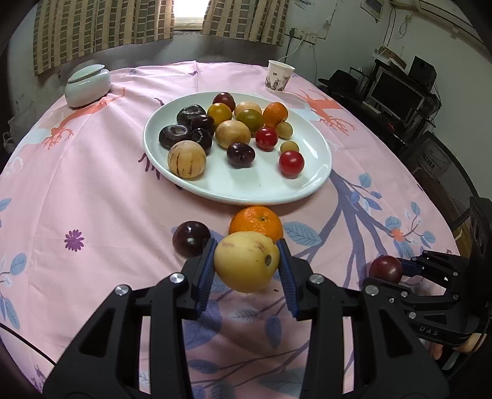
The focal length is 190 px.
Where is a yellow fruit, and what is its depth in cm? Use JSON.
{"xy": [246, 261], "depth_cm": 9.1}
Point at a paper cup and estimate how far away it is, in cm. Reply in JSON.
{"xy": [278, 77], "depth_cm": 41.1}
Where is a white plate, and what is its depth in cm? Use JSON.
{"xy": [277, 199], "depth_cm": 16.8}
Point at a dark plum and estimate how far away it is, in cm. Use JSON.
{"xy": [191, 239], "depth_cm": 14.2}
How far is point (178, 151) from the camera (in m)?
0.18
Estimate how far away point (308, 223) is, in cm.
20.1
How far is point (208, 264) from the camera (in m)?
0.09
